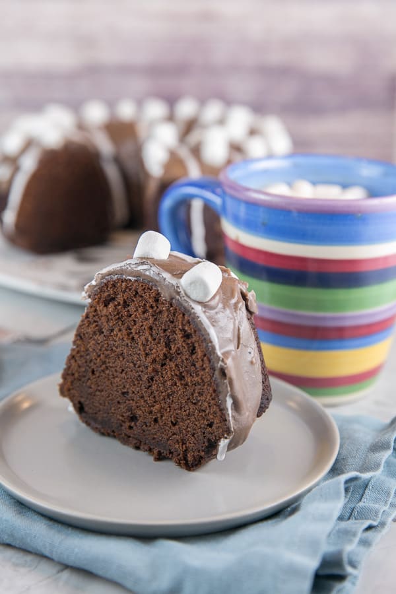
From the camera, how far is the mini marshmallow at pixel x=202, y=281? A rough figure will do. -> Estimated at 16 inches.
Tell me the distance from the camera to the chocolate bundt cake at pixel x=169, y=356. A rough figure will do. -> It's about 17 inches away.
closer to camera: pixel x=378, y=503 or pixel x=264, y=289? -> Pixel x=378, y=503.
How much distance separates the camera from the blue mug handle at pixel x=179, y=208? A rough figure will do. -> Roughly 22 inches from the viewpoint.
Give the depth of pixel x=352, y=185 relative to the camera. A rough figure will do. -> 21 inches or so.
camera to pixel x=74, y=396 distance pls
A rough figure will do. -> Roughly 18 inches.
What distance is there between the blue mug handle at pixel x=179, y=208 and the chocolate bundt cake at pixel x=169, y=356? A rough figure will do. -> Approximately 6 inches.
